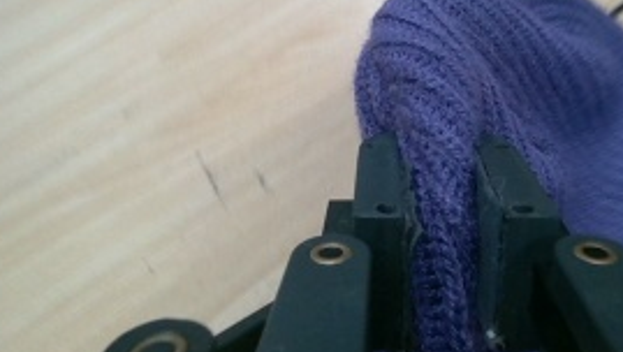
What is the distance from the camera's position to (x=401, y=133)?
0.10m

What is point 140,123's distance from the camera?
295 mm

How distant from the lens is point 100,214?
0.27 m

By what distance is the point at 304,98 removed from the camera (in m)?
0.27

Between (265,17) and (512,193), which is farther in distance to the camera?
(265,17)

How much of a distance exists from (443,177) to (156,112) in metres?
0.23

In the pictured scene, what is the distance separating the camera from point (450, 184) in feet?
0.30

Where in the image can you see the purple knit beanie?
(587, 135)

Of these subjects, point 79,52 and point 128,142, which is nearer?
point 128,142

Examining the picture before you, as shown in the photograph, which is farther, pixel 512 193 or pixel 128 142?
pixel 128 142

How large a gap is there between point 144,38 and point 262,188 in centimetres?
14.8

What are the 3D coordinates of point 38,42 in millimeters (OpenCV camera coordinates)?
(-181, -90, 360)

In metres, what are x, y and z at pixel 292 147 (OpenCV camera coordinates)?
(-0.008, -0.015, 0.256)

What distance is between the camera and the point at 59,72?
1.104 feet

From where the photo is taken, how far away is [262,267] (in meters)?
0.23

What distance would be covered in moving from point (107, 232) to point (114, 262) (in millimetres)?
18

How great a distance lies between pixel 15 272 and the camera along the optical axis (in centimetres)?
26.9

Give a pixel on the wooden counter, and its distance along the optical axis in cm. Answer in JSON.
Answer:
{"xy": [100, 100], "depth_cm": 31.4}
